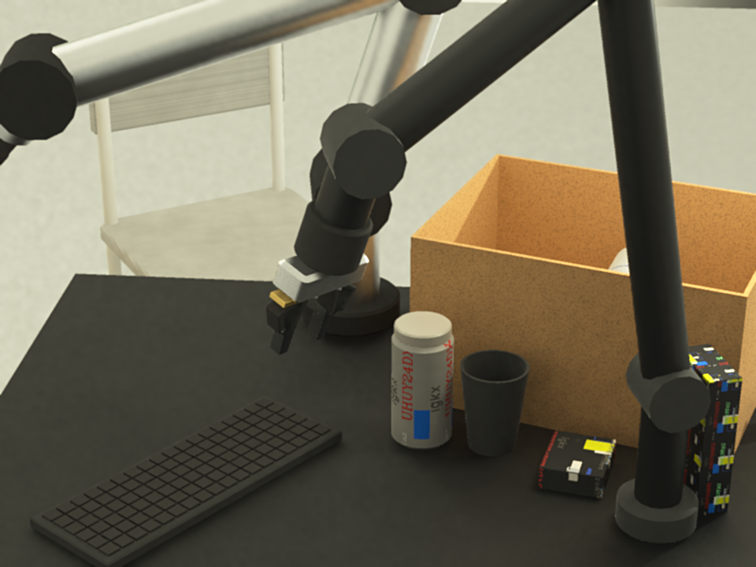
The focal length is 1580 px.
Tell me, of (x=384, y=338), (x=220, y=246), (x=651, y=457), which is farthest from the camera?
(x=220, y=246)

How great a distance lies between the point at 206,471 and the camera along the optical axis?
1791 millimetres

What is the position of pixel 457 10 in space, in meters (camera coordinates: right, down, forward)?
(0.319, -1.089, 6.318)

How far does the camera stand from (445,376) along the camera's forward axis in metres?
1.827

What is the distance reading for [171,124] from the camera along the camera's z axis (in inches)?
201.80

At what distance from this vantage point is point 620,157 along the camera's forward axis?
152.2 cm

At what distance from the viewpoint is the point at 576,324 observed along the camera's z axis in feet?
6.022

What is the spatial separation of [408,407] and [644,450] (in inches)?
11.74

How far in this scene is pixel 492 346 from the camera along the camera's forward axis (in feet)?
6.216

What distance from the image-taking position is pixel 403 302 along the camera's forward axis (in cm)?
221.7

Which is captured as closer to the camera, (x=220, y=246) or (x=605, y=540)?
(x=605, y=540)

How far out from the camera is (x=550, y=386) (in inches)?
74.18

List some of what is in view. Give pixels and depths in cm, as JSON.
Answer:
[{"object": "box", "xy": [577, 464], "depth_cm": 178.4}, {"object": "cup", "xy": [493, 399], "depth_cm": 180.8}]

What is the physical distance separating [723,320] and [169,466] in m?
0.644

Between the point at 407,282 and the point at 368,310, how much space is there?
6.377 ft

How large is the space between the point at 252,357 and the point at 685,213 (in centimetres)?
59.2

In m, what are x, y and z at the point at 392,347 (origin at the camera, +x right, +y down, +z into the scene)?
(0.017, 0.074, 1.830)

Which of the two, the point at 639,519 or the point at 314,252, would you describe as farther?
the point at 639,519
